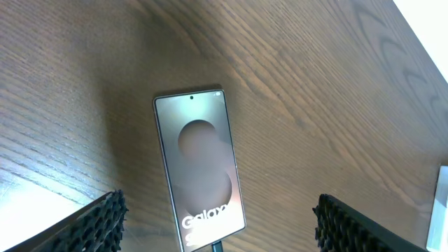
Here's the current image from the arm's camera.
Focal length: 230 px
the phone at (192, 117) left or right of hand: left
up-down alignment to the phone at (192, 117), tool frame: down by 2.1 centimetres
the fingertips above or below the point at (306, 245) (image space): above
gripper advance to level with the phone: 14.0 centimetres
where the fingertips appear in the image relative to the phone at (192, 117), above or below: below
